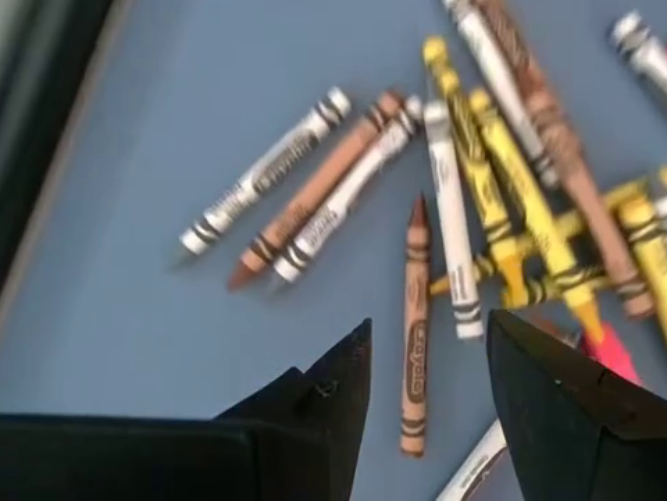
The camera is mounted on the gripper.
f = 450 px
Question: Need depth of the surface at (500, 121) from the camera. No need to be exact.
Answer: 144 mm

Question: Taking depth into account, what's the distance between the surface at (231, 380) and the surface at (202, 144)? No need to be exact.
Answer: 88 mm

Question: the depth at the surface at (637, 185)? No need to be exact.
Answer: 141 mm

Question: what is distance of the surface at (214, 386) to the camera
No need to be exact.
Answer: 170 mm

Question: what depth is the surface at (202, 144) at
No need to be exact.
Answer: 173 mm

